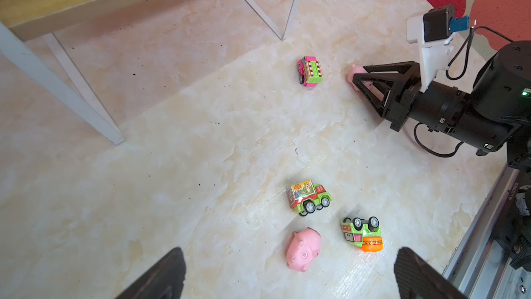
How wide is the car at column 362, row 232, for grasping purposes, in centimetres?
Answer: 4.7 centimetres
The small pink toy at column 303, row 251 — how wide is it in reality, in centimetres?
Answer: 3.3 centimetres
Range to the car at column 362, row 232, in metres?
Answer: 0.271 metres
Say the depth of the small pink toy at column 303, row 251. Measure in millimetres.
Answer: 246 millimetres
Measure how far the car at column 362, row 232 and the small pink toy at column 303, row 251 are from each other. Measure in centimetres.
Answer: 7.9 centimetres
